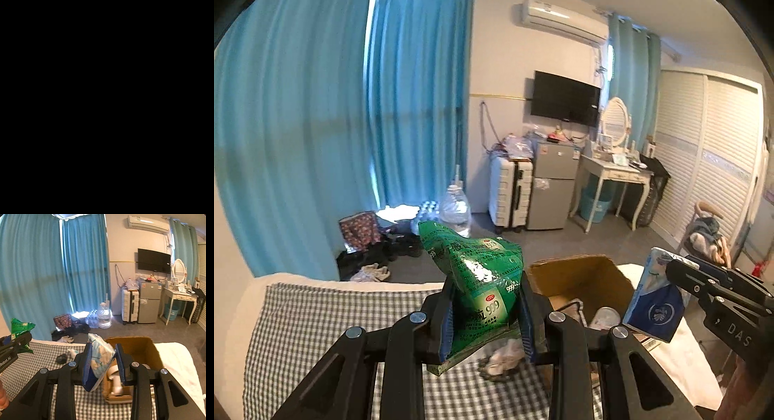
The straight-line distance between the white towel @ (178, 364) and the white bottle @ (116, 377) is 1.2 ft.
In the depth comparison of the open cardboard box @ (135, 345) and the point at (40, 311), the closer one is the open cardboard box @ (135, 345).
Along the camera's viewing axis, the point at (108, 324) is 5.7 ft out.
